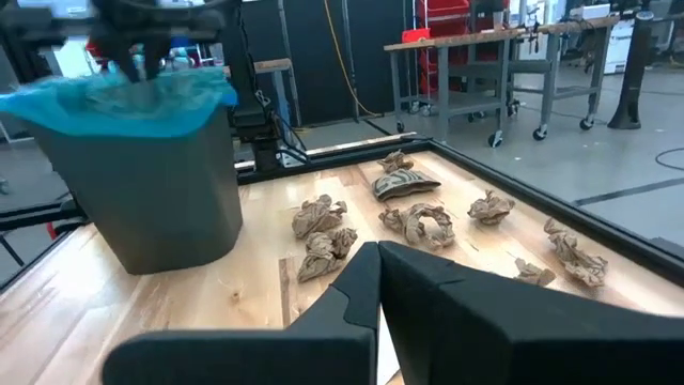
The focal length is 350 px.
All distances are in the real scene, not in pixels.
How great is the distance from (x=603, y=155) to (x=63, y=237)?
135.61 inches

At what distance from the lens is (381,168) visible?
28.61 inches

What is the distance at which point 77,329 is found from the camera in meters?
0.371

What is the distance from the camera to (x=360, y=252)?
96 mm

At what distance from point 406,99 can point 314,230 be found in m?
4.523

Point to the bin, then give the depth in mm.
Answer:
[159, 187], 370 mm

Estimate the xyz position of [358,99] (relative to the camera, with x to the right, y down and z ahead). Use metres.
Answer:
(0.218, -1.359, 4.913)

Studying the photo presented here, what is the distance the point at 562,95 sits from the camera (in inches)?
135.61

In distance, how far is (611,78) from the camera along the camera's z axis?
14.124 feet

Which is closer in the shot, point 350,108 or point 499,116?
point 499,116

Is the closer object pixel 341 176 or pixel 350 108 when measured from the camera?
pixel 341 176

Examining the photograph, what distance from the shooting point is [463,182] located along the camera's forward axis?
601 millimetres

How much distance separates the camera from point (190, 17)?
0.360m

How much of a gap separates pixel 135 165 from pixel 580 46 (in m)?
5.290

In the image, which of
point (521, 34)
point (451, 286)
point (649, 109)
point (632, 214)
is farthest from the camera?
point (649, 109)

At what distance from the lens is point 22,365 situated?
33.4 centimetres

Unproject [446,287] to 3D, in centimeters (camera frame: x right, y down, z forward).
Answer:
(1.9, 1.7, 6.4)
